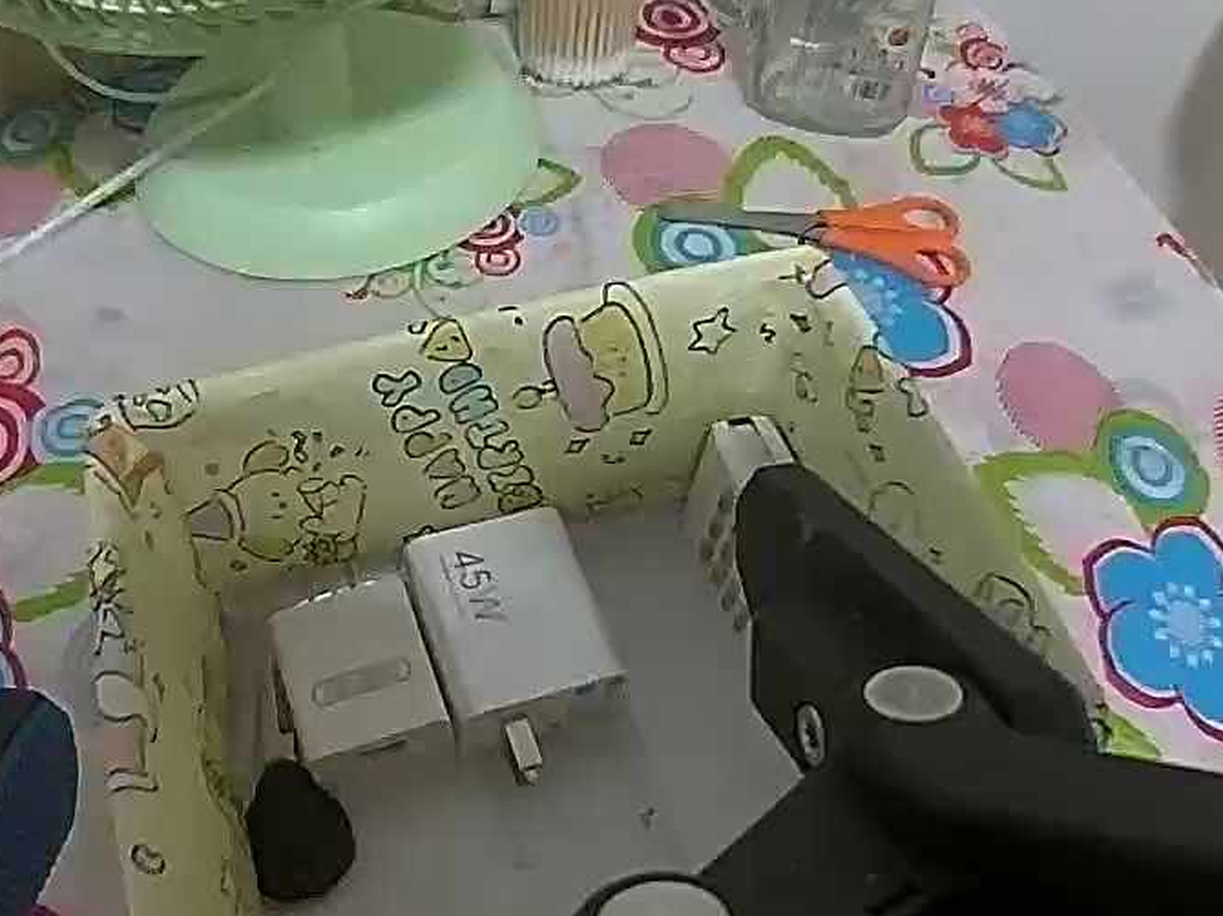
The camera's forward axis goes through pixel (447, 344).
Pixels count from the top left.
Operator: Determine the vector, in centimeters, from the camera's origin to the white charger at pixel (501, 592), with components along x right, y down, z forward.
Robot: (0.9, 5.1, 29.5)
